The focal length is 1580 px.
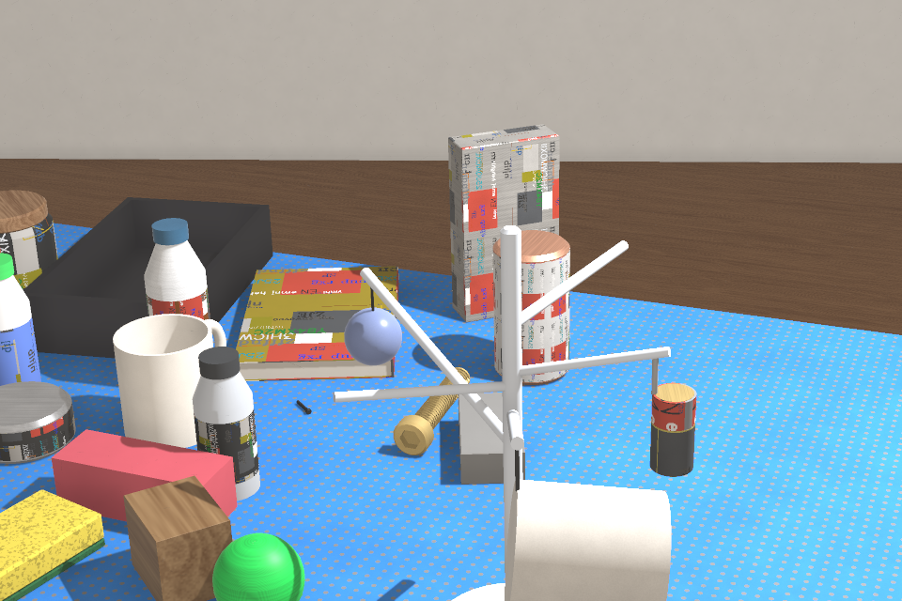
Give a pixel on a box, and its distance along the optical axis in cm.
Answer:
(494, 200), 145.8 cm

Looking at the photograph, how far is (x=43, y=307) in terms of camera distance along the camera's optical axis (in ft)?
4.729

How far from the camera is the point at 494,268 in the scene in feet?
4.444

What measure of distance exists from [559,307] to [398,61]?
2.855 metres

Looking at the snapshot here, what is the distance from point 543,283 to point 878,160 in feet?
9.837

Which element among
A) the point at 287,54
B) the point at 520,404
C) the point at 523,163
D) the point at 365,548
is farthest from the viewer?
the point at 287,54

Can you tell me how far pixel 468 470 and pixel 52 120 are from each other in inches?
130.06

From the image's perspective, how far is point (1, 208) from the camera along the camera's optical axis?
1493 millimetres

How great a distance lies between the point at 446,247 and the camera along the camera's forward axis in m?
3.678

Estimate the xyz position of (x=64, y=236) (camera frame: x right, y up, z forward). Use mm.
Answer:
(-421, 70, 1726)

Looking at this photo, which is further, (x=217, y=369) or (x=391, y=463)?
(x=391, y=463)

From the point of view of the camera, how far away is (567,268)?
1350mm

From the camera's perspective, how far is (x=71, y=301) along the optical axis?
4.699 feet

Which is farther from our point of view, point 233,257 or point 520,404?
point 233,257

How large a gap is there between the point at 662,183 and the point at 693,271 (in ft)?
1.861

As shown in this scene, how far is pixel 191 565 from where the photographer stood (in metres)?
1.080

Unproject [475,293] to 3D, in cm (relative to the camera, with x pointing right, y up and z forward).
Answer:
(2.3, 0.7, 148.9)

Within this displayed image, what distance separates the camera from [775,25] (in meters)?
4.005

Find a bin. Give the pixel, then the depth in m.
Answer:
[124, 265], 1.639 m
